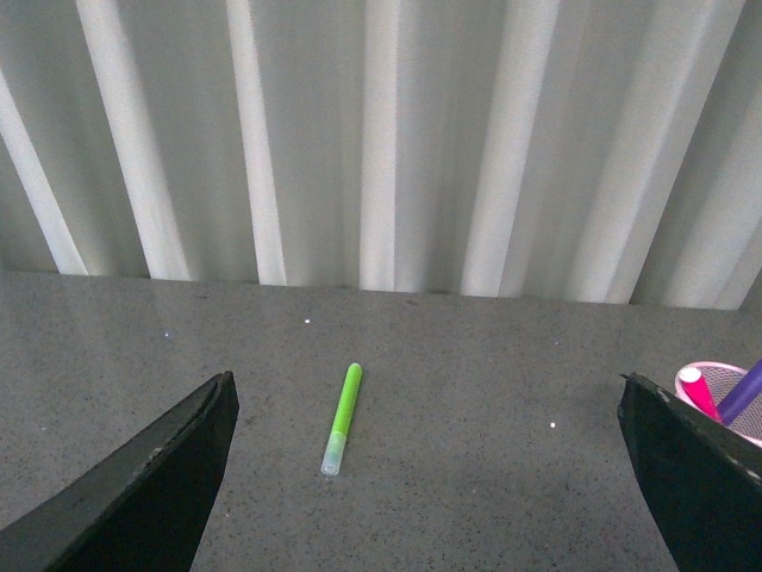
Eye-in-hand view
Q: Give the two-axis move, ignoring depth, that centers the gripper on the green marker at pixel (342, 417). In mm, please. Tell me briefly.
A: The move is 46 millimeters left and 264 millimeters down.
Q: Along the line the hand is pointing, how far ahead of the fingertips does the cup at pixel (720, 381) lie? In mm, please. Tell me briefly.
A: 241 millimeters more.
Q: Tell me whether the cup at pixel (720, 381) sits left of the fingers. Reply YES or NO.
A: NO.
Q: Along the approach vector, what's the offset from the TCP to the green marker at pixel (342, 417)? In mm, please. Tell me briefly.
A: 260 millimeters from the fingertips.
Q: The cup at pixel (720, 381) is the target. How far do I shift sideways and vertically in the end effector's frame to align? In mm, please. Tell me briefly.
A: Go 290 millimeters right and 205 millimeters down.
